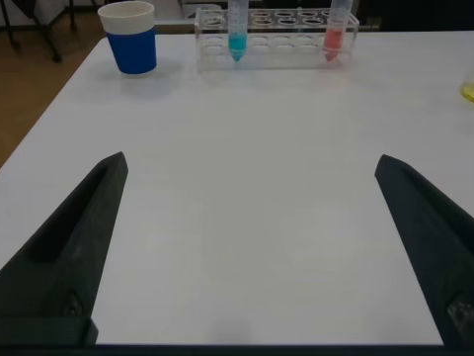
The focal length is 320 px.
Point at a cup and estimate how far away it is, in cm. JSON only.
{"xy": [134, 36], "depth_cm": 43.5}
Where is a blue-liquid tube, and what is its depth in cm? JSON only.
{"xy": [237, 49], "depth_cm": 47.8}
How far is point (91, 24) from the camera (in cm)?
280.1
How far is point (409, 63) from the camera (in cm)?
51.8
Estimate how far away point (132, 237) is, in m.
0.274
